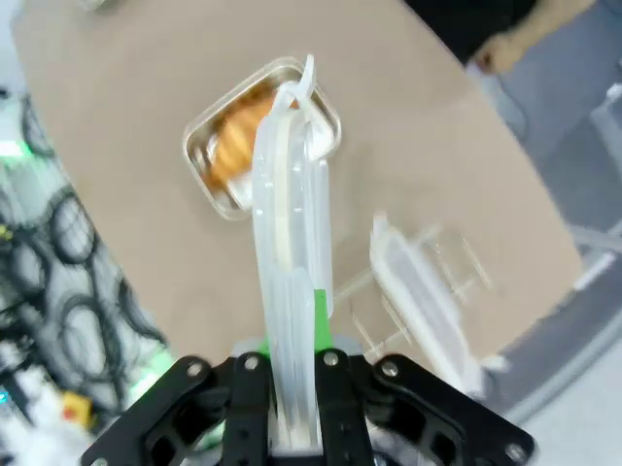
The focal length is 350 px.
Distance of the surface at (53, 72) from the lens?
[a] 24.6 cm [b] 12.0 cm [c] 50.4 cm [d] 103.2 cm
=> [c]
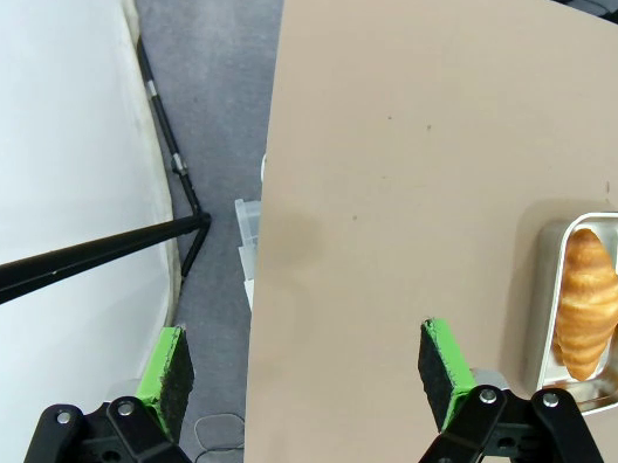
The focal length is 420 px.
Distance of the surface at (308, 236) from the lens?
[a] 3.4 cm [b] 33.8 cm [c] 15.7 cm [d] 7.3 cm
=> [b]
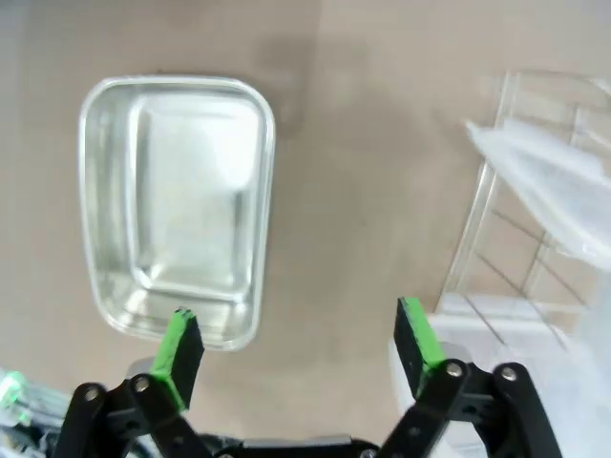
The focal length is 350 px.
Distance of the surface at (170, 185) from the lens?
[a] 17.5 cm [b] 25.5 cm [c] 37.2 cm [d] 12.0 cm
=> [b]
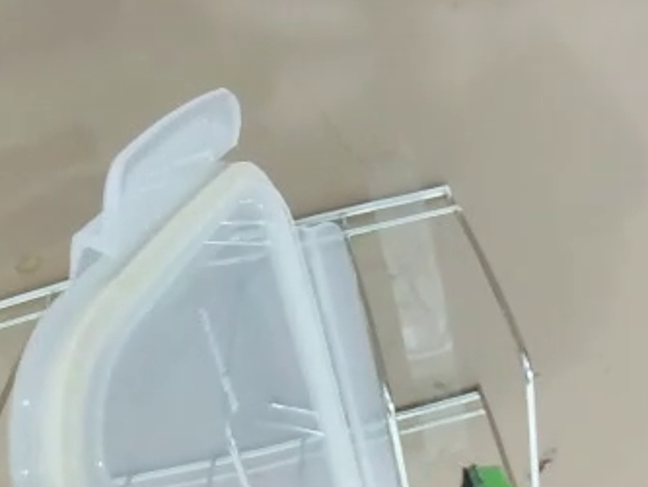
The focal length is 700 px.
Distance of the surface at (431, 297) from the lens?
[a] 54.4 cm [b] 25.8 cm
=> [b]
